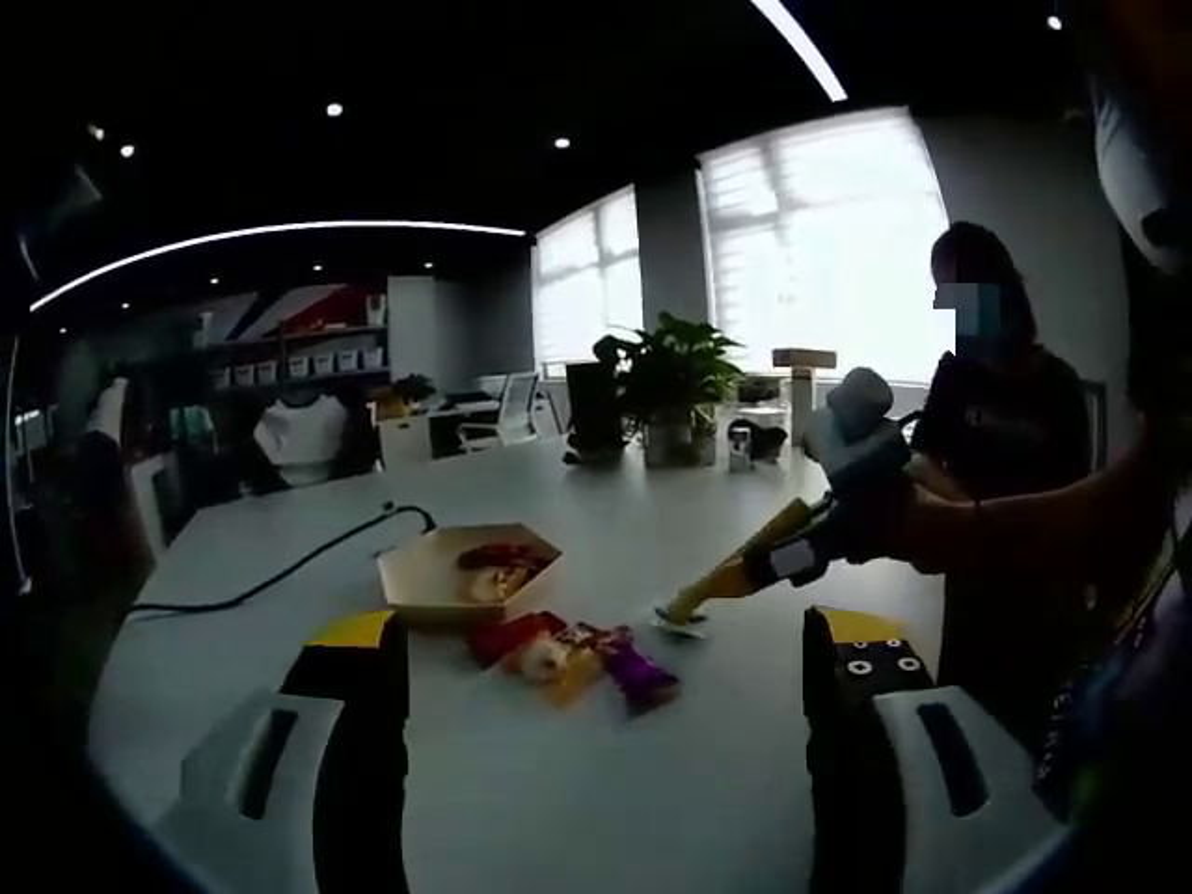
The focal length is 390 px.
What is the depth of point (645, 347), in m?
0.970
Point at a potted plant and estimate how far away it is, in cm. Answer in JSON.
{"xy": [677, 373], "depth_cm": 88.4}
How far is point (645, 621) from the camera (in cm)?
32.5
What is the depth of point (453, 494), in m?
0.726
